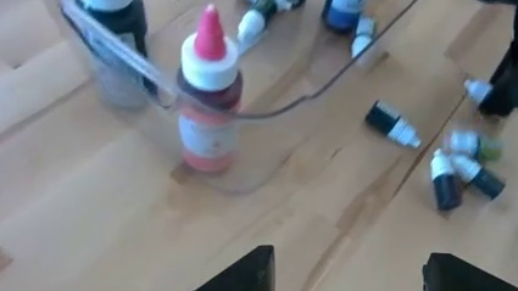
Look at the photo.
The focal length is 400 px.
Operator: How far is the pink-labelled bottle from the end effector fingertips? [cm] Reply in plain English.
Robot: roughly 13.1 cm
